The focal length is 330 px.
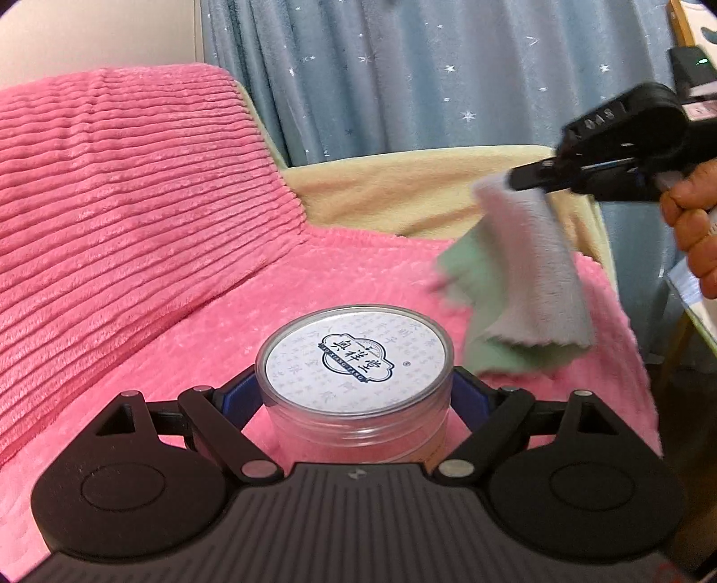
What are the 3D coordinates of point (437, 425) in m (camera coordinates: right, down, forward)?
(0.029, 0.050, 0.118)

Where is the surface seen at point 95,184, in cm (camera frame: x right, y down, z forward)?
(-33.5, -13.8, 30.9)

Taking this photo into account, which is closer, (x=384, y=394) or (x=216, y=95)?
(x=384, y=394)

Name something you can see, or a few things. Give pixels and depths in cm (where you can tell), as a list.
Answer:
- ribbed pink cushion (111, 179): 33.2 cm
- white printed lid (356, 357): 13.0 cm
- pink blanket (148, 251): 37.4 cm
- container (356, 389): 11.4 cm
- cloth (533, 273)

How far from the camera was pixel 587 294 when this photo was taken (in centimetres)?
34.3

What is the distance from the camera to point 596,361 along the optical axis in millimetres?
241

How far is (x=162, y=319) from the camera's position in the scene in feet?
1.257

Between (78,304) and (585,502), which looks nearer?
(585,502)

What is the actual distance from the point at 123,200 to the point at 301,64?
0.563 meters

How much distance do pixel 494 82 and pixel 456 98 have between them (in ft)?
0.300

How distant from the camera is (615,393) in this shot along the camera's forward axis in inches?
8.10

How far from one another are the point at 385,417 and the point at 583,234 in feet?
1.667

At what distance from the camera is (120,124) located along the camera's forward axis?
13.71 inches

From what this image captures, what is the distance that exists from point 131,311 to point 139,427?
35.0 cm

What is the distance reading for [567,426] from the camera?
68mm

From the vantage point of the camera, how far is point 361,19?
584 millimetres

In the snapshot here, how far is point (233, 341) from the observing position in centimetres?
35.3

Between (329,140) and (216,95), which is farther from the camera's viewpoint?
(329,140)
